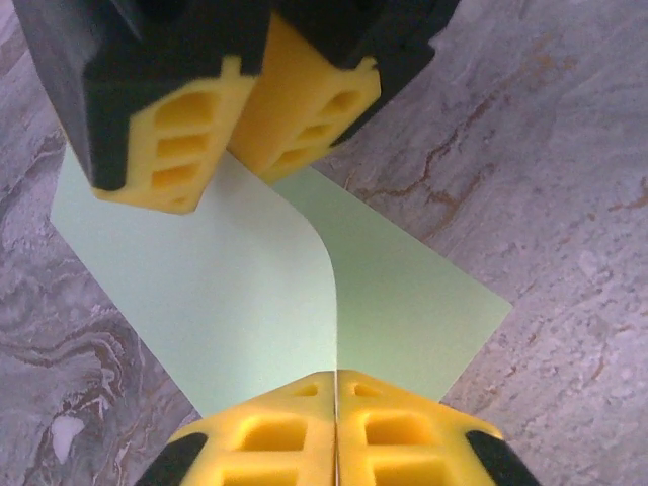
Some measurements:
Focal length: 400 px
Input: how far apart the surface at (x=525, y=335) and the surface at (x=556, y=215)
Output: ~4 centimetres
Input: Tell me if the surface at (x=306, y=124) is nearer to the camera than 4 centimetres.
Output: no
Input: Which is farther from the spot the photo was taken from, the surface at (x=507, y=377) or the surface at (x=46, y=105)?
Output: the surface at (x=46, y=105)
Input: Would the surface at (x=525, y=335) be more than 20 centimetres from the camera in this shot?
Output: no
Input: How far is the surface at (x=508, y=159) from me, looking through this camera?
Output: ~12 centimetres
